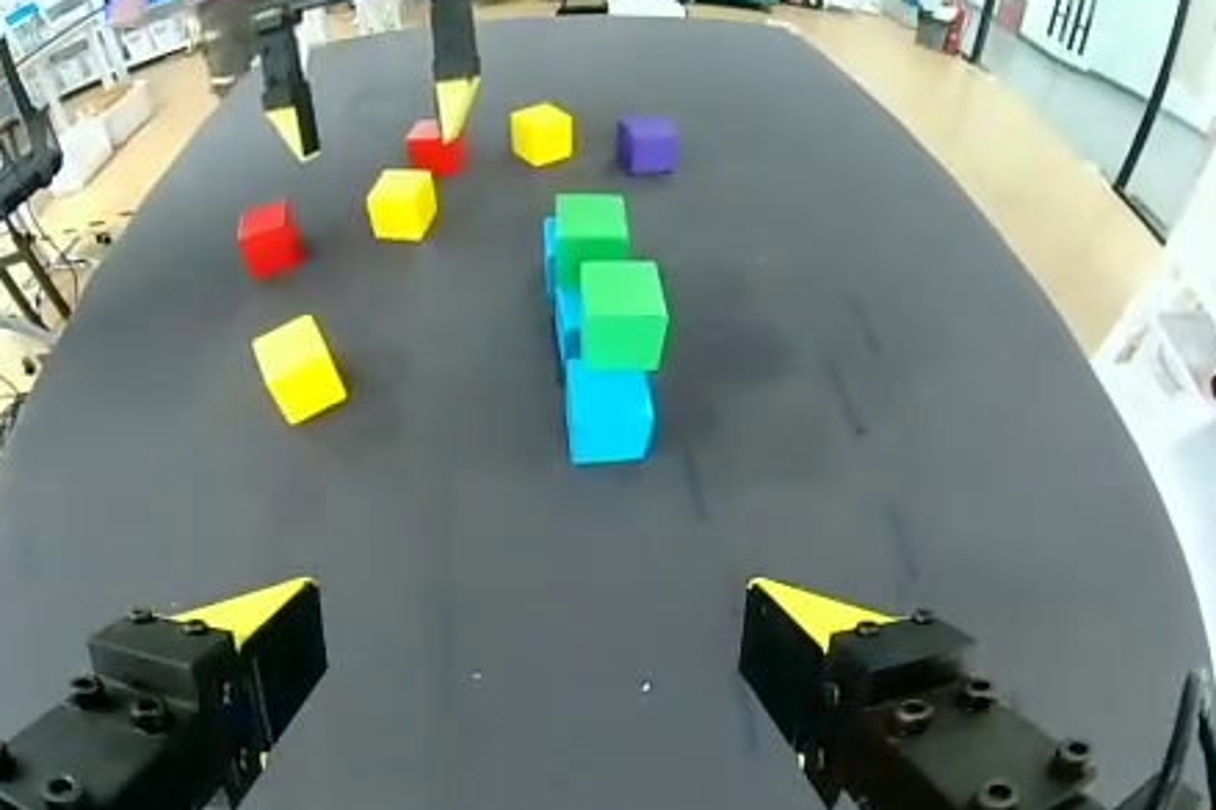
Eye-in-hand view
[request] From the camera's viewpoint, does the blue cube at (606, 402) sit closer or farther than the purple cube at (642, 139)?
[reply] Closer
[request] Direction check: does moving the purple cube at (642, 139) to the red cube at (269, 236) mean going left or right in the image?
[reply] Left
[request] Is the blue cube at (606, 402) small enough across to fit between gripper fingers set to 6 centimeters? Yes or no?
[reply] Yes
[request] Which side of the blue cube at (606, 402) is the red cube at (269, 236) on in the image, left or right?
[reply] Left
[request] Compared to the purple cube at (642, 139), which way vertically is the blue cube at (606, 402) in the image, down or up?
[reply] Down
